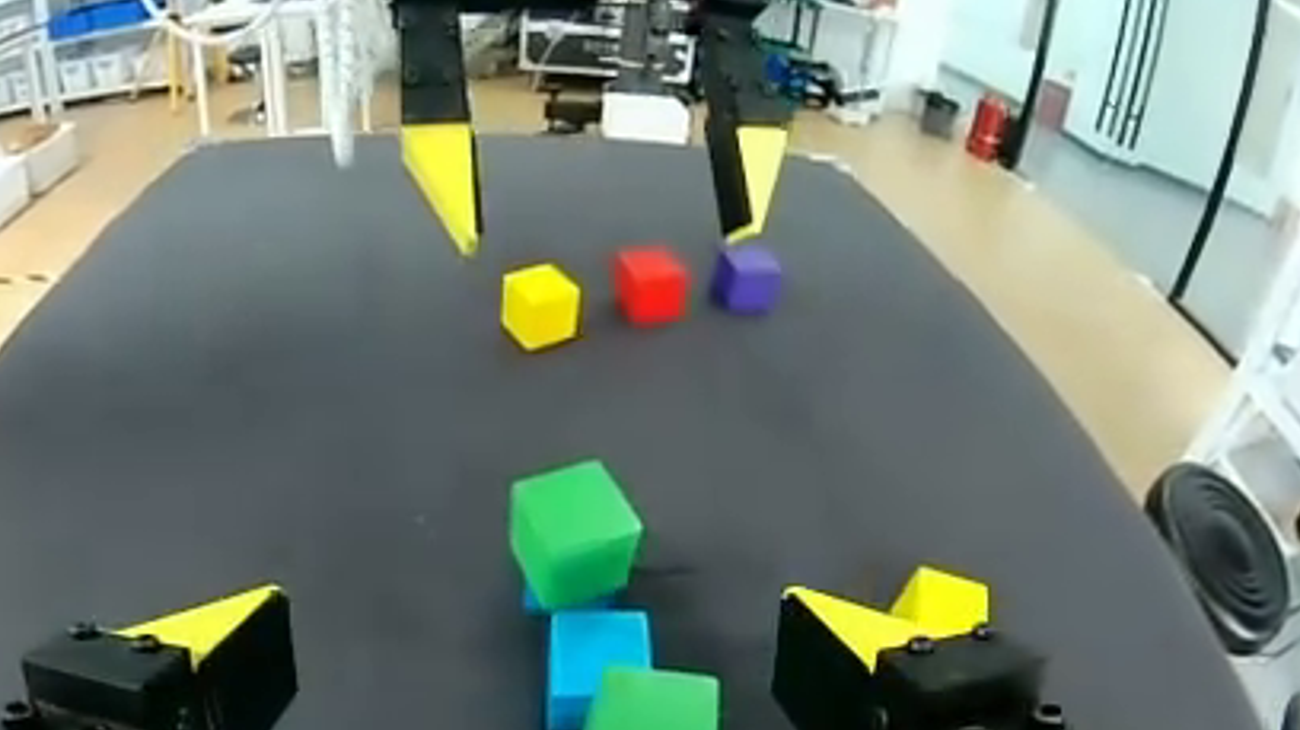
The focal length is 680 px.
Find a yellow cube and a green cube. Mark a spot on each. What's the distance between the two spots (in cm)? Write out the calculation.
Yellow cube: pixel (543, 304), depth ≈ 34.5 cm
Green cube: pixel (578, 530), depth ≈ 18.7 cm
Gap across the image ≈ 7.9 cm
Depth gap = 34.5 − 18.7 = 15.8 cm
Distance = √(gap across the image² + depth gap²) = √(7.9² + 15.8²) = 17.7 cm
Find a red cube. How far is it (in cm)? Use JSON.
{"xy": [648, 272], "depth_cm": 37.2}
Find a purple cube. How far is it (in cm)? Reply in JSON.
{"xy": [747, 272], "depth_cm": 38.8}
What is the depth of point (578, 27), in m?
3.33
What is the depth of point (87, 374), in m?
0.31
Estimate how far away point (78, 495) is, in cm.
24.2
